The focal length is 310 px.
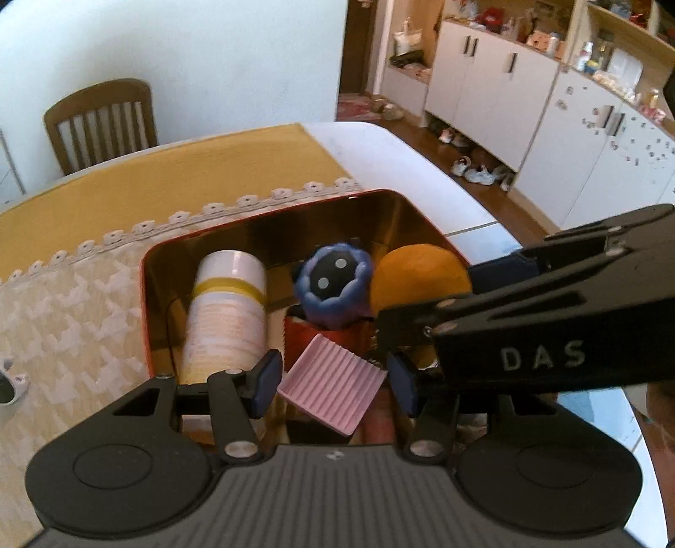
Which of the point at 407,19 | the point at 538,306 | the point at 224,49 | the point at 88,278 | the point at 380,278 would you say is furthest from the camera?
the point at 407,19

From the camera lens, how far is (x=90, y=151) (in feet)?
2.463

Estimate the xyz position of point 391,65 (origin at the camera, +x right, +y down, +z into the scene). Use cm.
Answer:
(49.9, -191.7, 229.5)

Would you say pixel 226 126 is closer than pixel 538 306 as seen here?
No

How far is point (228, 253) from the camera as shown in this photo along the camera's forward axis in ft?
0.586

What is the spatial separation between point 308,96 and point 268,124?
186 millimetres

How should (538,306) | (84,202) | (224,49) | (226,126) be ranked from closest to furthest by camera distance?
(538,306) < (84,202) < (224,49) < (226,126)

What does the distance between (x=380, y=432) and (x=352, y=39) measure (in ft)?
9.811

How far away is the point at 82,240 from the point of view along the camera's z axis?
9.48 inches

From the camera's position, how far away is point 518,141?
1.548 m

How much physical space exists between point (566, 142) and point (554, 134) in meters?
0.085

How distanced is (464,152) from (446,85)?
0.522 m

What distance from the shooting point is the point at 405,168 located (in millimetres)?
372

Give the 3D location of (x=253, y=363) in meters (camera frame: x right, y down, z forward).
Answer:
(-0.037, 0.038, 0.139)

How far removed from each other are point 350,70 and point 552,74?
1832mm

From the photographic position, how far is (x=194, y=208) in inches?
10.99

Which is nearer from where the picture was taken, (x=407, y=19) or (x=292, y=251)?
(x=292, y=251)

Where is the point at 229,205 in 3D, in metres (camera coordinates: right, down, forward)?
(-0.101, -0.073, 0.286)

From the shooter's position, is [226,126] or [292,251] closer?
[292,251]

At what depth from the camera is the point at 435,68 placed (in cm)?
187.5

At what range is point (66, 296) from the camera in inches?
7.89

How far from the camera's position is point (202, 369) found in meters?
0.133
